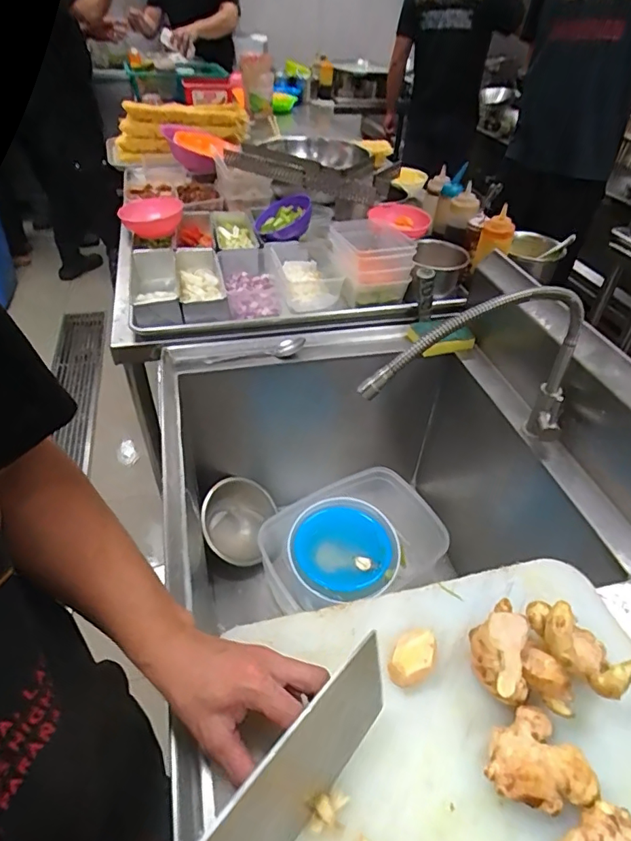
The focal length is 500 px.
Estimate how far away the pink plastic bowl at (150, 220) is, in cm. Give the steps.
Endpoints: (118, 217), (183, 210)
Real size ≈ 14.1 cm
Apparent size = sqrt((183 - 118)^2 + (217 - 210)^2) = 65 px
Distance = focal length * real size / apparent size = 500 * 14.1 / 65 = 108.5 cm
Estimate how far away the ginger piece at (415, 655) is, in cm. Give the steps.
Endpoints: (412, 629), (412, 687)
Real size ≈ 5.1 cm
Apparent size = 687 - 629 = 58 px
Distance = focal length * real size / apparent size = 500 * 5.1 / 58 = 44.0 cm
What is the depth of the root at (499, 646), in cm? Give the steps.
Endpoints: (505, 598), (504, 703)
Real size ≈ 9.0 cm
Apparent size = sqrt((505 - 504)^2 + (703 - 598)^2) = 105 px
Distance = focal length * real size / apparent size = 500 * 9.0 / 105 = 42.9 cm
